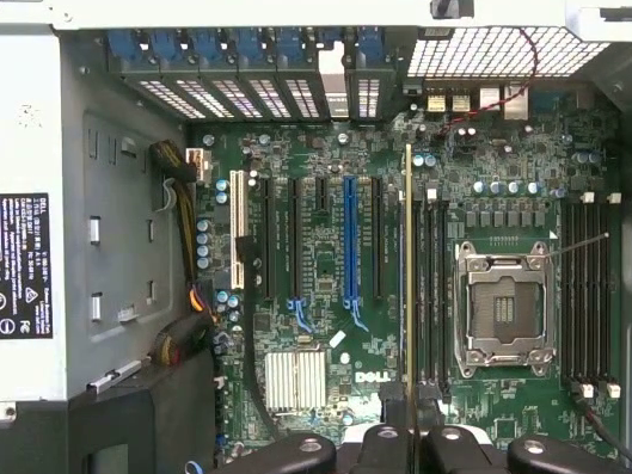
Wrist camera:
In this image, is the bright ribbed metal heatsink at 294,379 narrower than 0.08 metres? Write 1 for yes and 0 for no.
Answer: 1
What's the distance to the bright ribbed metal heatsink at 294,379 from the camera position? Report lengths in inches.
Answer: 13.7 inches
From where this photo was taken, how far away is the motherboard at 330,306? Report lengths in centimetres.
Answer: 35.6 centimetres
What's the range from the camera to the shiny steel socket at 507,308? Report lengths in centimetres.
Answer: 35.7 centimetres
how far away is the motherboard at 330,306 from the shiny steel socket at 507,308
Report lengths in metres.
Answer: 0.134 metres
